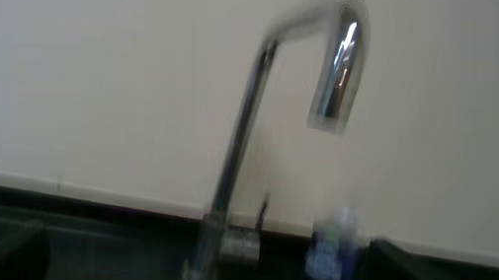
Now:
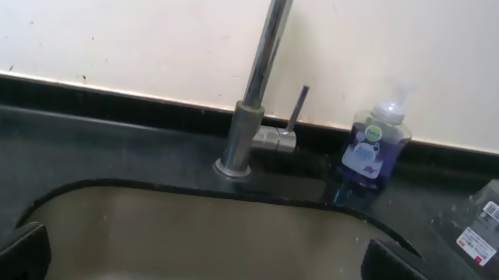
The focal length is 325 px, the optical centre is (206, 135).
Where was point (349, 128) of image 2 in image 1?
[310, 236]
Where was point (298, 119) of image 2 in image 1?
[263, 228]
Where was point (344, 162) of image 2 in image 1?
[307, 269]
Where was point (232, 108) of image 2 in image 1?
[200, 218]
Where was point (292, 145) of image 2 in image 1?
[256, 257]
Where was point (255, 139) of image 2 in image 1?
[221, 251]
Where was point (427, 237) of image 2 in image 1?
out of view
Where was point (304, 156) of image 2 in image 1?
[270, 263]
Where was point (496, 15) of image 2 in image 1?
[421, 136]
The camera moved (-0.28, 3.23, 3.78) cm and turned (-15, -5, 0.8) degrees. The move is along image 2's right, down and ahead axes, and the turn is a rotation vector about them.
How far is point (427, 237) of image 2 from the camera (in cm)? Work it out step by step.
Match in image 1: out of view, so can't triangulate
Estimated depth ~ 39.2 cm
